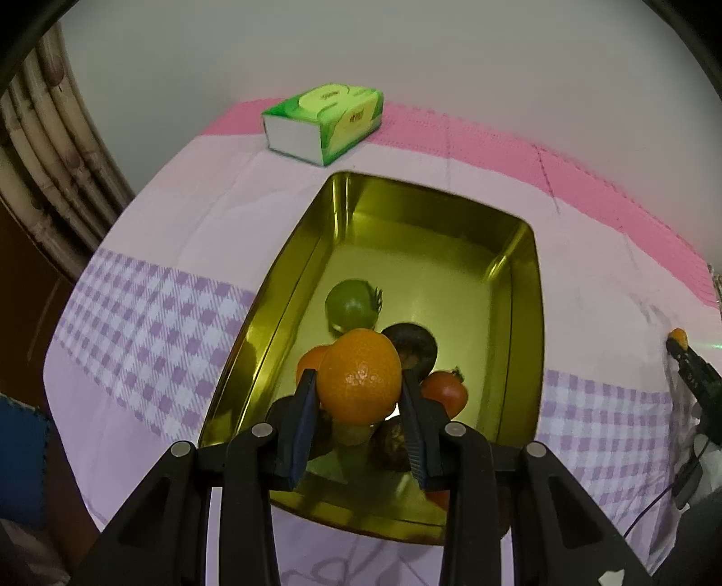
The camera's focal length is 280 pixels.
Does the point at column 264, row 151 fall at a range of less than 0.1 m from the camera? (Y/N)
N

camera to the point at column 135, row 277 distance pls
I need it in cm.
about 22.0 cm

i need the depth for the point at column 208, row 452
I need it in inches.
about 2.7 in

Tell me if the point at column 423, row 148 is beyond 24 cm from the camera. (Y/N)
Y

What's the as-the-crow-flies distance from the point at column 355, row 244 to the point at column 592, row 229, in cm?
about 32.1 cm

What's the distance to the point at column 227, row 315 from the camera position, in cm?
about 20.3 cm

